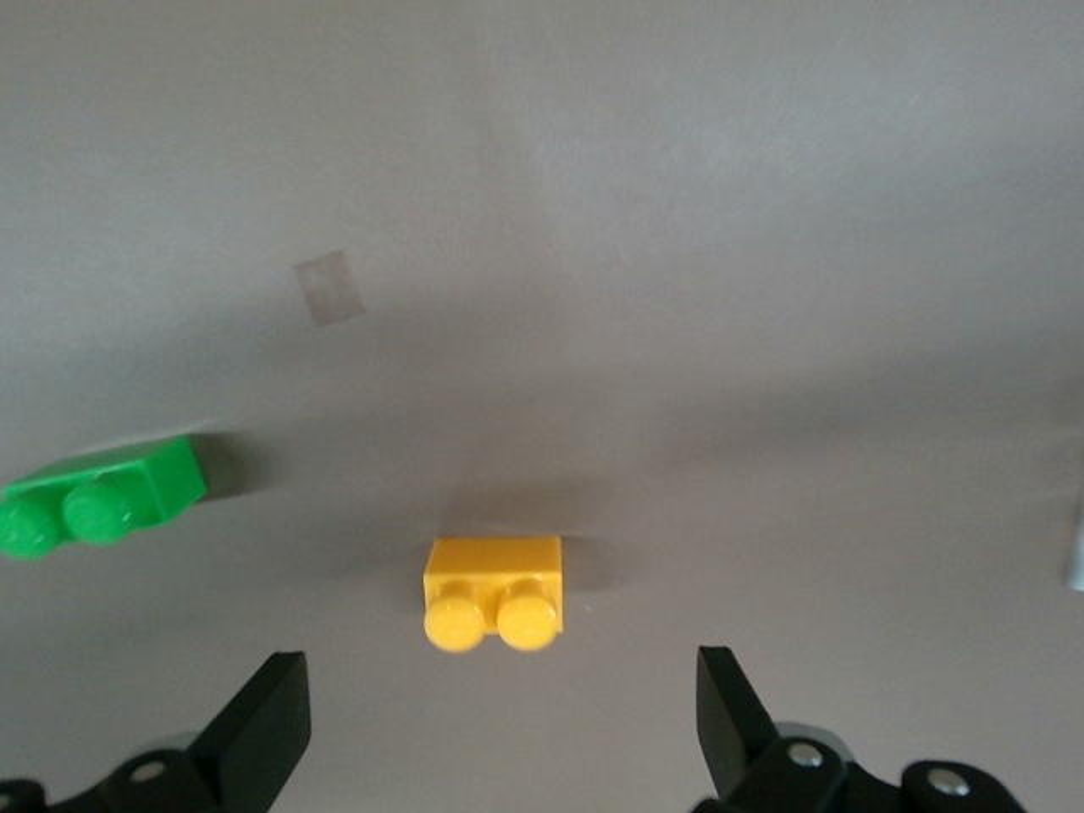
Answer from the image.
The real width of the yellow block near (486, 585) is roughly 6 cm.
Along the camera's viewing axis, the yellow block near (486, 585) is 30 cm out.
